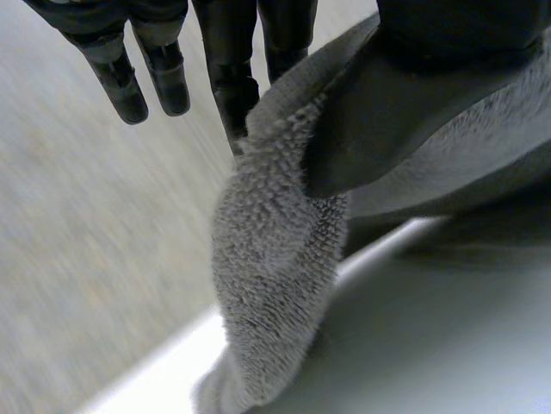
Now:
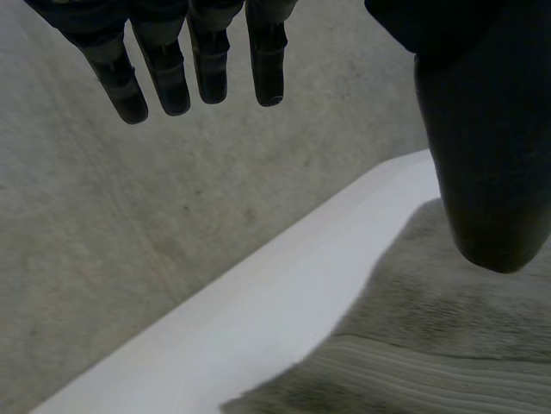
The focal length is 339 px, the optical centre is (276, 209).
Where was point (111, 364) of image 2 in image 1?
[193, 337]
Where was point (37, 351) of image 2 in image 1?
[131, 326]
